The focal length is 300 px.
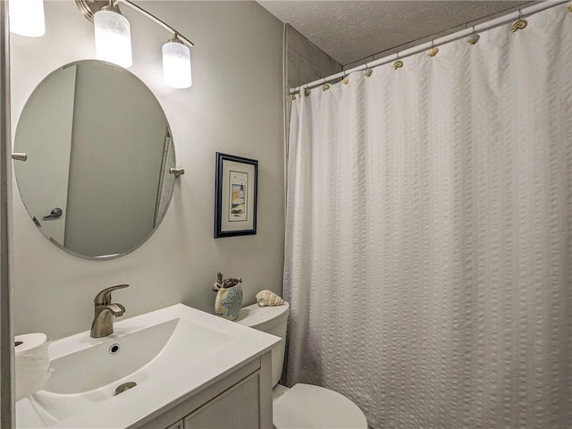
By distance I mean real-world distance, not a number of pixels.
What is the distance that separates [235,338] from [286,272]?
87 cm

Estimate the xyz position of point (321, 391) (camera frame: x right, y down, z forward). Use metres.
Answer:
(0.16, 0.82, 1.38)

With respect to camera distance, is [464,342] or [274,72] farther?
[274,72]

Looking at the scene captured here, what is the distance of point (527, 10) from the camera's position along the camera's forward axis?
1.10 metres

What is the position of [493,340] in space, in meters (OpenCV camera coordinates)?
(0.82, 0.50, 1.18)

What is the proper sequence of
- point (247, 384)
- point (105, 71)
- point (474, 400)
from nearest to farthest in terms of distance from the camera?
1. point (247, 384)
2. point (105, 71)
3. point (474, 400)

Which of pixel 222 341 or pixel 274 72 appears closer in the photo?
pixel 222 341

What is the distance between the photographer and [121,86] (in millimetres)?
1077

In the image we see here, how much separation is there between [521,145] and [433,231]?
45cm

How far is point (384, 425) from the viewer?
1.43m

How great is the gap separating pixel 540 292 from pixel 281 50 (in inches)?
69.6

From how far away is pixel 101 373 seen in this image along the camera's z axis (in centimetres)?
90

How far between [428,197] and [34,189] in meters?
1.46

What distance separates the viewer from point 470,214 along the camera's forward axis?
4.06 feet

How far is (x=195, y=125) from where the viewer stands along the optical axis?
4.34 ft

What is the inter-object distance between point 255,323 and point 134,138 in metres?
0.90

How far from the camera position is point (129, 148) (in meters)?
1.11

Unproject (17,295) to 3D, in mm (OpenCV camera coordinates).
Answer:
(-768, 231, 853)

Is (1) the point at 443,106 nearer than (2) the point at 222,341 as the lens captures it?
No

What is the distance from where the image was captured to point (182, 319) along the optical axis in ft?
3.63

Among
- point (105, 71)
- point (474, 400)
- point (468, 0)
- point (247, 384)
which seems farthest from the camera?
point (468, 0)

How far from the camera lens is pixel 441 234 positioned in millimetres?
1292

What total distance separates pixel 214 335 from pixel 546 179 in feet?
4.31
